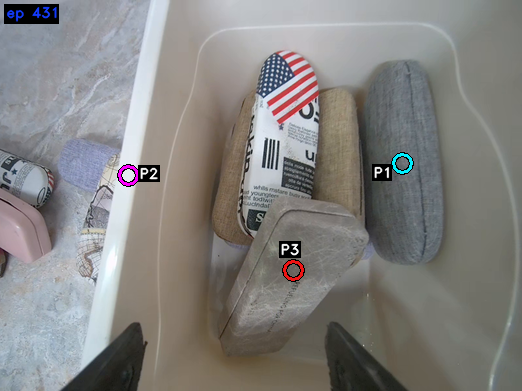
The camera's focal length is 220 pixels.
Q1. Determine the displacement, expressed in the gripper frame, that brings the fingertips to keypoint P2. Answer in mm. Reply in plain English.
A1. To get to keypoint P2: 56 millimetres left, 49 millimetres up and 49 millimetres forward.

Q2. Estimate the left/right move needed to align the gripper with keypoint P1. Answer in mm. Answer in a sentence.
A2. It's 129 millimetres right.

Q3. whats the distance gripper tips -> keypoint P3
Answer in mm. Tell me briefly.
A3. Approximately 76 millimetres.

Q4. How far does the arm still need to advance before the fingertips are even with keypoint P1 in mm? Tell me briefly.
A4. 101 millimetres along the approach axis.

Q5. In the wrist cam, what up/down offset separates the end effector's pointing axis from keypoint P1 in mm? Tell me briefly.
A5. Just 42 millimetres up.

